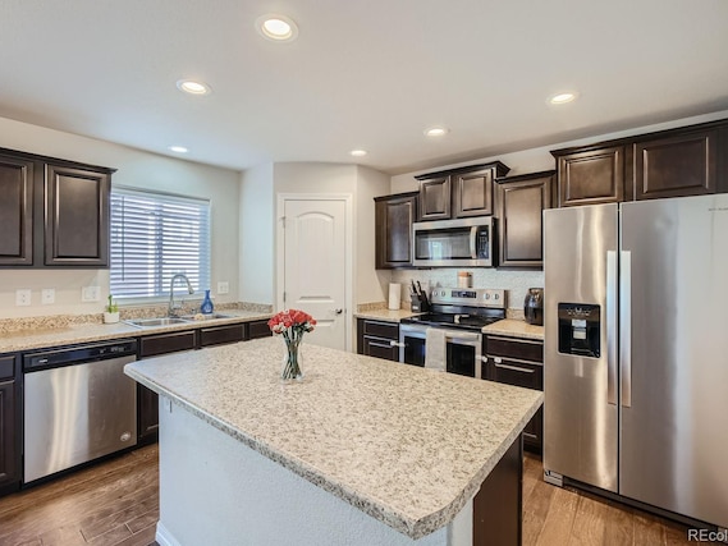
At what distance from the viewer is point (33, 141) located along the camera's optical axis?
109 inches

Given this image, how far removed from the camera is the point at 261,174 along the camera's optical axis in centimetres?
394

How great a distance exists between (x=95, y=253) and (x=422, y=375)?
2728 mm

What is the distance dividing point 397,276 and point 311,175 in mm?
1503

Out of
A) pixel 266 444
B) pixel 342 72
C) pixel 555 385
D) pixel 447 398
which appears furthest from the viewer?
pixel 555 385

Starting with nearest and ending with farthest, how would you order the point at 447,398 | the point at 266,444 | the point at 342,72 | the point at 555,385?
the point at 266,444
the point at 447,398
the point at 342,72
the point at 555,385

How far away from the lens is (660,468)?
6.78 feet

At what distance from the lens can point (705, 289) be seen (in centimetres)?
196

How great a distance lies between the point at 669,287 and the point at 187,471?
2685mm

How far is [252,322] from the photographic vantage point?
3.58 meters

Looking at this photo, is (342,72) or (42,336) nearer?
(342,72)

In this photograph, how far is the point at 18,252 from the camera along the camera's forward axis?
249 cm

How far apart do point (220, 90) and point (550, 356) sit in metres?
2.72

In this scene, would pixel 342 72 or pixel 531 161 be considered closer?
pixel 342 72

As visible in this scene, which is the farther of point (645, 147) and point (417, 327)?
point (417, 327)

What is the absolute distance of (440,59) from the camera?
1902 millimetres

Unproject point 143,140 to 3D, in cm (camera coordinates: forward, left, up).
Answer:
(310, 189, 114)

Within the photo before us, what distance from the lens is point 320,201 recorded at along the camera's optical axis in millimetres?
3818

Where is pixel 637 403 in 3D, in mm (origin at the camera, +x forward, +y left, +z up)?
(2131, -1596, -761)

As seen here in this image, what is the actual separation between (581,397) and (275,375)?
1.93m

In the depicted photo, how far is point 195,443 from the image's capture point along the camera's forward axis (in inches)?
63.6

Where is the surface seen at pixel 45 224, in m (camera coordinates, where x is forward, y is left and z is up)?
(2.60, 2.30, 0.35)

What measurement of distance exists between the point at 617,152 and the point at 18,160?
4190 millimetres
